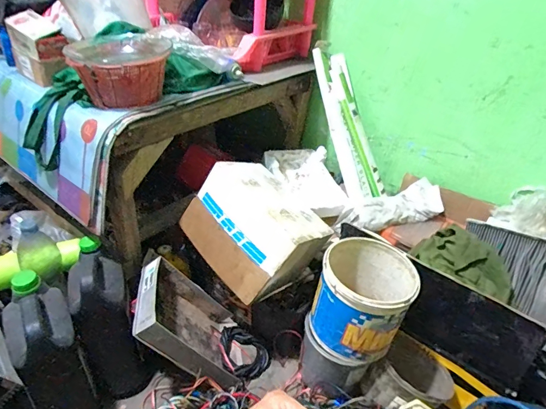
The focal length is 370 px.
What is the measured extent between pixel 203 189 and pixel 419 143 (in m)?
0.638

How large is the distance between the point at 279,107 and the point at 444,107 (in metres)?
0.442

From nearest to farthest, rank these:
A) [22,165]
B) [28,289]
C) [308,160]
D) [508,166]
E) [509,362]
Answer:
[28,289] < [509,362] < [22,165] < [508,166] < [308,160]

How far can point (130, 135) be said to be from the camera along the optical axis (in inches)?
27.12

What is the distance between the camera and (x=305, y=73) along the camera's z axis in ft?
3.550

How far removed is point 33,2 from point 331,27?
2.623ft

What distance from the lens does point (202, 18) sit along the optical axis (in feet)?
3.452

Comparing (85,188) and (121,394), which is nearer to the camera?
(85,188)

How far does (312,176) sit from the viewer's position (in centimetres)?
113.5

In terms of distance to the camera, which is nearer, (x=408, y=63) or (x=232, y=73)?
(x=232, y=73)

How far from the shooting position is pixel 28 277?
705 millimetres

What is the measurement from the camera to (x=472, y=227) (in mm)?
837

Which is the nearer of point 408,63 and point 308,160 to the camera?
point 408,63

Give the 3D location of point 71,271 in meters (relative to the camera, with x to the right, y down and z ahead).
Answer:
(-0.446, 0.147, 0.774)

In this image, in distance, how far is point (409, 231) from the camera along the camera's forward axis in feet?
3.342

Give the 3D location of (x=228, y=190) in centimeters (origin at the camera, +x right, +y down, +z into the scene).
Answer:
(-10.1, -3.2, 81.5)

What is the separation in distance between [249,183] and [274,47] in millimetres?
461

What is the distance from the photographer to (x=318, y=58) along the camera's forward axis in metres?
1.026

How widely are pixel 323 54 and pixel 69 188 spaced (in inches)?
29.49

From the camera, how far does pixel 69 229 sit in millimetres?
1005

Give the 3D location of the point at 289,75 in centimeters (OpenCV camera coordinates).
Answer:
(4.1, -35.5, 101.7)

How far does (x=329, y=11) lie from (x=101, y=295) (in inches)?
37.99

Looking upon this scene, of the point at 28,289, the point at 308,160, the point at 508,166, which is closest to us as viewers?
the point at 28,289
